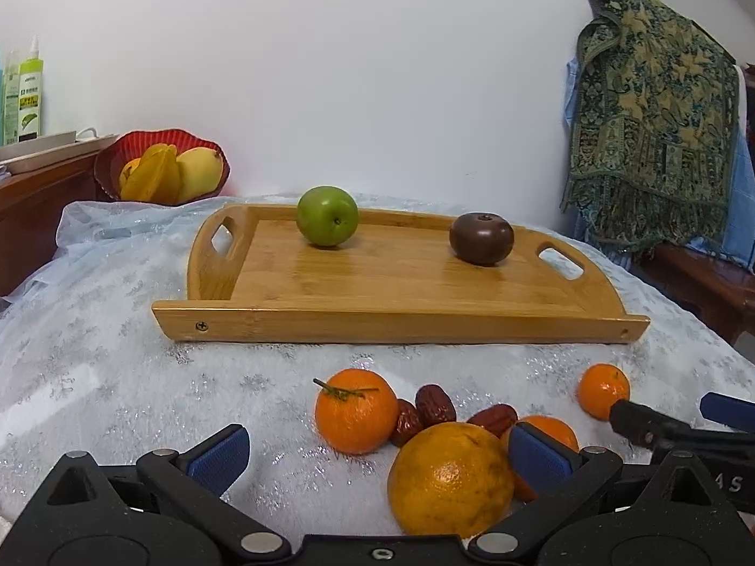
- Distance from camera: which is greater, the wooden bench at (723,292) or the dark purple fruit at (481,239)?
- That would be the wooden bench.
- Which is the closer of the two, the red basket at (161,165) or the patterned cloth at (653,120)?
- That would be the red basket.
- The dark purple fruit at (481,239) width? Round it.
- Best guess: 7 centimetres.
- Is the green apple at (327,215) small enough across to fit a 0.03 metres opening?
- No
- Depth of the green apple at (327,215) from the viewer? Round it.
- It's roughly 36 centimetres from the lens.
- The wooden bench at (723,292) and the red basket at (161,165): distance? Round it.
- ~94 centimetres
